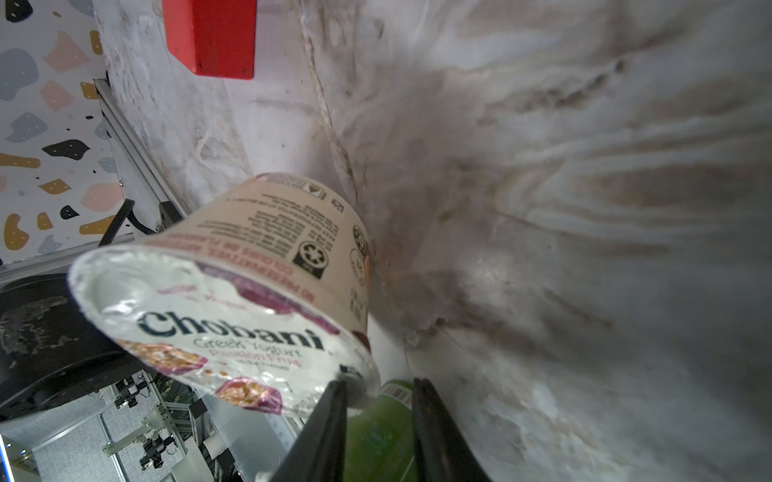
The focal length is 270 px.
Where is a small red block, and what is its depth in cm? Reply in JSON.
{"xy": [210, 27], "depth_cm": 11.9}
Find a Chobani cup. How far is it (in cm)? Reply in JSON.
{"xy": [231, 300], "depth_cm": 6.9}
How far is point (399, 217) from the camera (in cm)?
11.2
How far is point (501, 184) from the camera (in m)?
0.084
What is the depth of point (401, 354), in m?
0.136
